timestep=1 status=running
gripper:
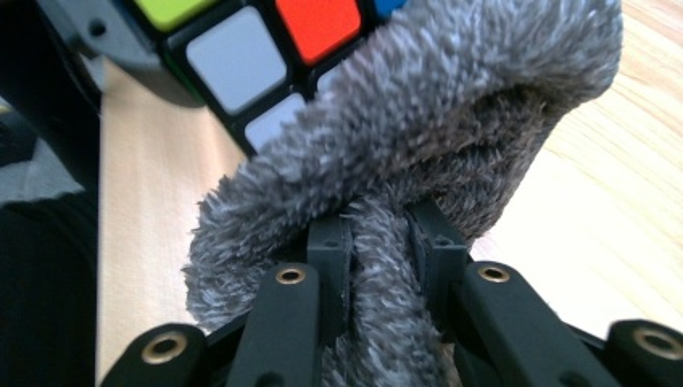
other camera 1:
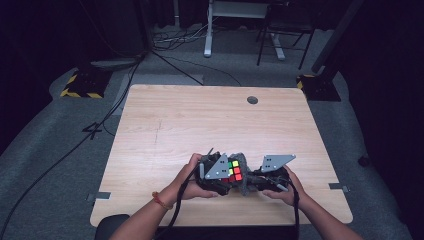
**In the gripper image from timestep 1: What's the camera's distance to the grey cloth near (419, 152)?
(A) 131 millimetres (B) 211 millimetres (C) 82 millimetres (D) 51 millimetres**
(C) 82 millimetres

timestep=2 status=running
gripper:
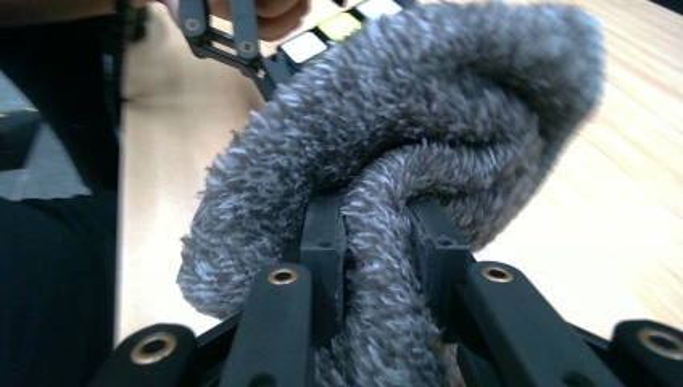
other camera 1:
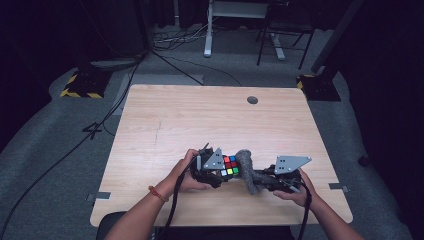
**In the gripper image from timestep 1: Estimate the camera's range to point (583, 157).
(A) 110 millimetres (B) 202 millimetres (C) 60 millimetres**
(B) 202 millimetres

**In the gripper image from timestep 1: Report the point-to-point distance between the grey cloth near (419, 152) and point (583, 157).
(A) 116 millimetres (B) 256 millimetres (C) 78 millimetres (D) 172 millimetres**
(D) 172 millimetres

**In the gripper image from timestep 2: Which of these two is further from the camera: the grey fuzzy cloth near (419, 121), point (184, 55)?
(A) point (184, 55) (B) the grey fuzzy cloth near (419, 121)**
(A) point (184, 55)

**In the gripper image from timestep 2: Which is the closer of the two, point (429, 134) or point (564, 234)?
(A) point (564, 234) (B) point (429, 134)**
(B) point (429, 134)

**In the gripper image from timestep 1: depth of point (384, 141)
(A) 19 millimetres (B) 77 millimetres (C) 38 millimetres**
(B) 77 millimetres

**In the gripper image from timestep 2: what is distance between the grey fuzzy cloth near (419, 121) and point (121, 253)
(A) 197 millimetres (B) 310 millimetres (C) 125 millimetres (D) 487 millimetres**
(A) 197 millimetres

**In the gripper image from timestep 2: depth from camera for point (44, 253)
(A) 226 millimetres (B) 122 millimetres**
(A) 226 millimetres

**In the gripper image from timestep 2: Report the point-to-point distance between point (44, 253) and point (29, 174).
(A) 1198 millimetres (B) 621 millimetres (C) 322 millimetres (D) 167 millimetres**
(A) 1198 millimetres

